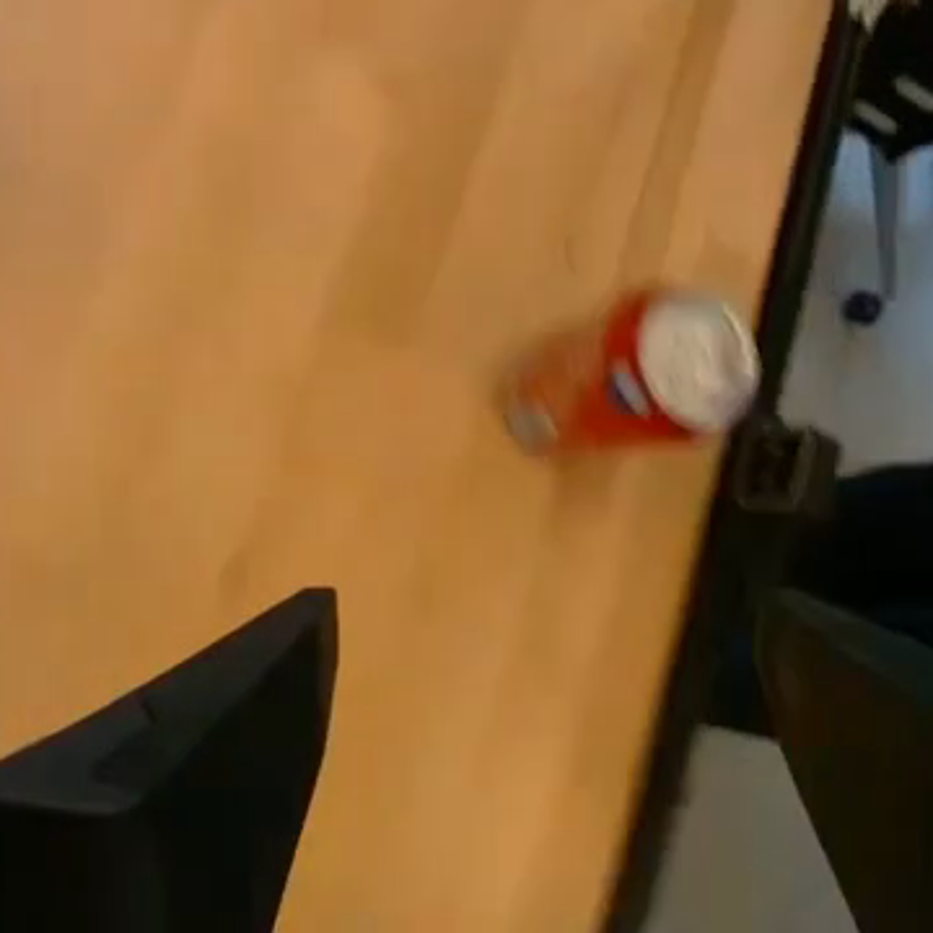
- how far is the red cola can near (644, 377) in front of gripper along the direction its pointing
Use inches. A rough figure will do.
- Close to 8 inches.
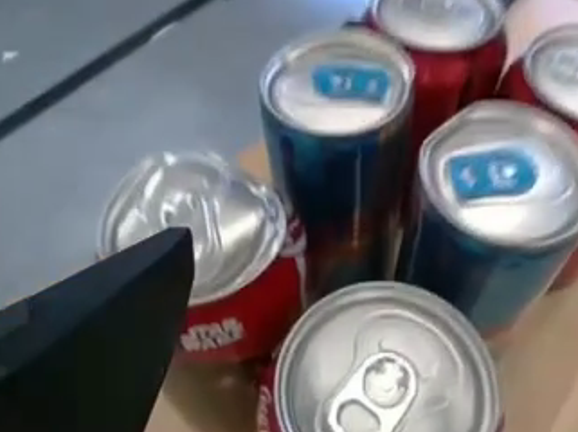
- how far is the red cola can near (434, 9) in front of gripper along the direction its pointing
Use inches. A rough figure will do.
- Close to 6 inches.
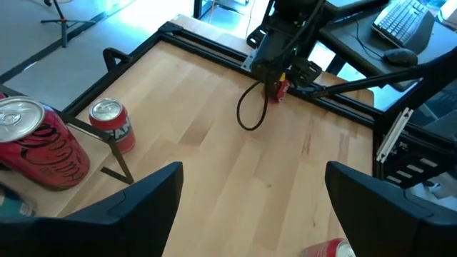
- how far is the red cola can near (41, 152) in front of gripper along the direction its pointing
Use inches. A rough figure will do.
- Close to 4 inches.
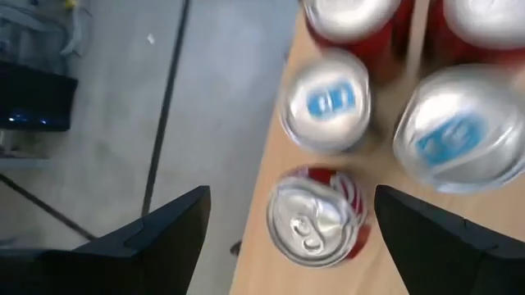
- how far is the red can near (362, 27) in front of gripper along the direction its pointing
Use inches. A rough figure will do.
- Close to 2 inches.
